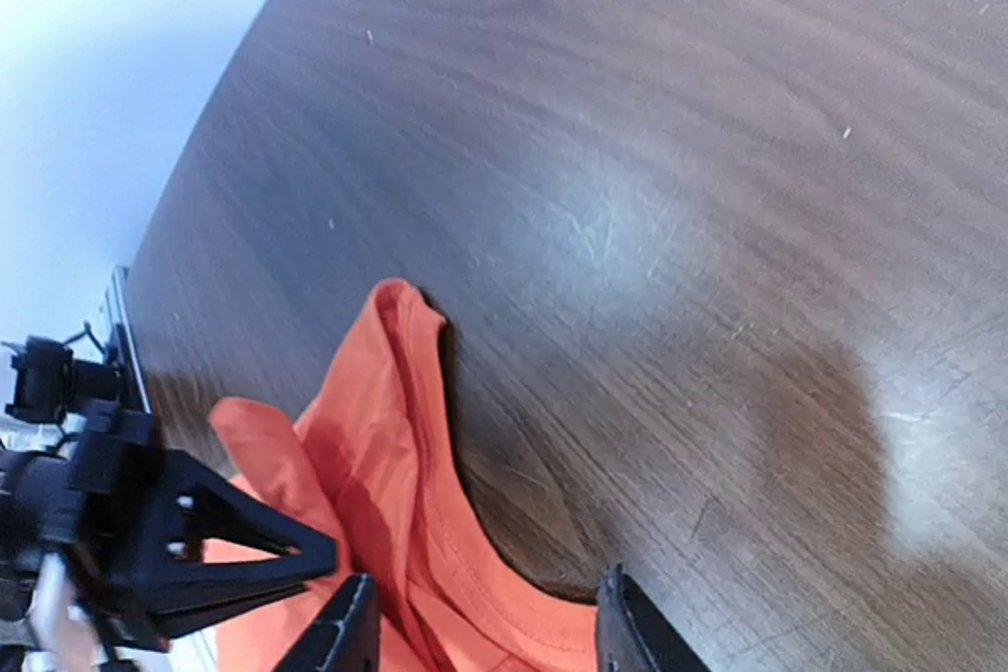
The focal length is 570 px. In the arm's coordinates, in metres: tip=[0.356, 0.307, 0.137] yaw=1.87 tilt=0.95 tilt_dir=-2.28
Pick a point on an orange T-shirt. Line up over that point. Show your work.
Orange T-shirt: pixel (420, 472)
Spot straight below the gripper: (692, 538)
Error right in the picture ≈ -0.121 m
Error up in the picture ≈ 0.031 m
Picture right, in the arm's axes = (cos(yaw), sin(yaw)) = (cos(1.87), sin(1.87)) = (-0.295, 0.956)
Picture up, in the arm's axes = (-sin(yaw), cos(yaw)) = (-0.956, -0.295)
Move = error right × picture right + error up × picture up = -0.121 × (-0.295, 0.956) + 0.031 × (-0.956, -0.295) = (0.006, -0.125) m
New position = tip + move = (0.356, 0.307) + (0.006, -0.125) = (0.362, 0.182) m
Length of the move = √(0.006² + (-0.125)²) = 0.125 m
Lined up before the move (within 0.02 m)? 0.125 ≥ 0.02, so no
